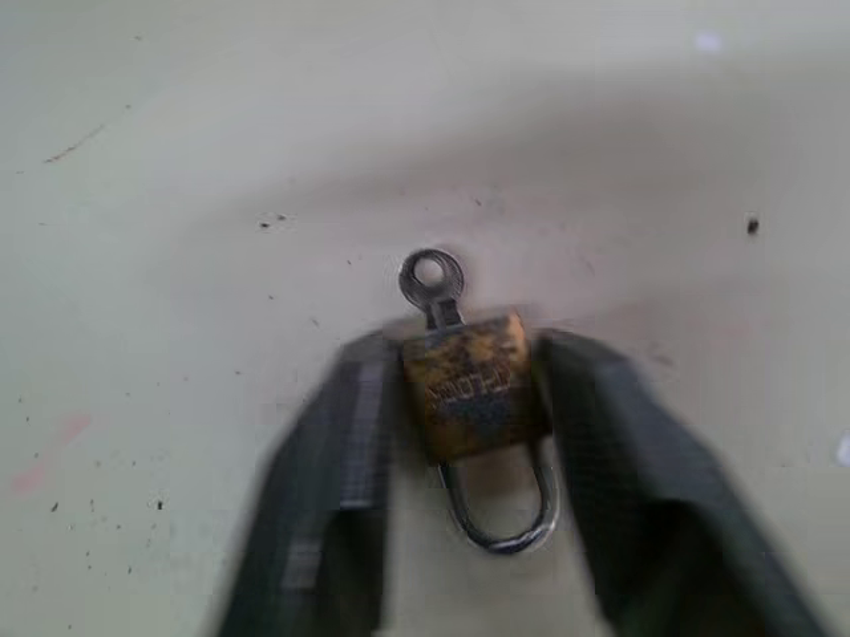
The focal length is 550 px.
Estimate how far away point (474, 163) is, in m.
0.106
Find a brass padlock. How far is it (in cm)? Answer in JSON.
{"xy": [468, 372], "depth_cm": 9.2}
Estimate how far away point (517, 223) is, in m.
0.104
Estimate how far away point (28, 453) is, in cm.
9.5
